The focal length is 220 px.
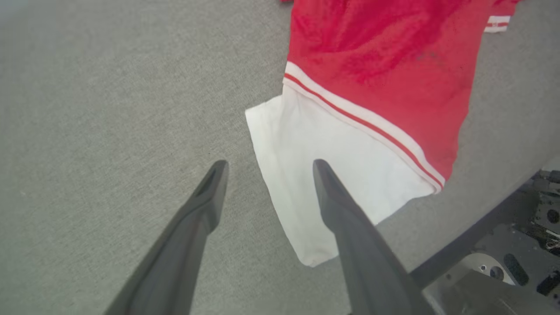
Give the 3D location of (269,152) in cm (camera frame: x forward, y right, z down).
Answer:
(17.9, -0.7, 0.2)

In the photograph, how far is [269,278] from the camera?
173 mm

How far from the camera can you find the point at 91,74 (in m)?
0.207

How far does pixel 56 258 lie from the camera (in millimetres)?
178

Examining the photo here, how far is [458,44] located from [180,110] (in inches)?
9.37

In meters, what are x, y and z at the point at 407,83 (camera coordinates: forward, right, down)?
(0.168, 0.103, -0.053)

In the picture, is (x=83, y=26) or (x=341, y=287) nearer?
(x=341, y=287)

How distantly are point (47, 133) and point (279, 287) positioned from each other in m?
0.262

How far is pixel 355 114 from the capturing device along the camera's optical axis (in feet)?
0.577

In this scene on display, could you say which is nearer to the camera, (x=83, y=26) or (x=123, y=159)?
(x=123, y=159)

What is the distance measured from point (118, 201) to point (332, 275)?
0.629ft

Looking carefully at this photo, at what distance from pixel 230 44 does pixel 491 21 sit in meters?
0.248

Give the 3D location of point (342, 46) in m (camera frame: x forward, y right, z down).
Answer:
(0.180, 0.054, -0.088)

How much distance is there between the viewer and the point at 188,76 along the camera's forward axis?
0.196m

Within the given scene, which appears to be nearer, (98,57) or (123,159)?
(123,159)

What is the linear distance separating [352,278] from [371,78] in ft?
0.521

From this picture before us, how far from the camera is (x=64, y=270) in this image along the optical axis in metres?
0.176

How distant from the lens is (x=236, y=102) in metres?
0.189

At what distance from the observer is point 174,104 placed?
192 millimetres

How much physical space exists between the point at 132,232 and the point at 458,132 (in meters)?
0.286

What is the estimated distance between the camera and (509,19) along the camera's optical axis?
0.646 feet
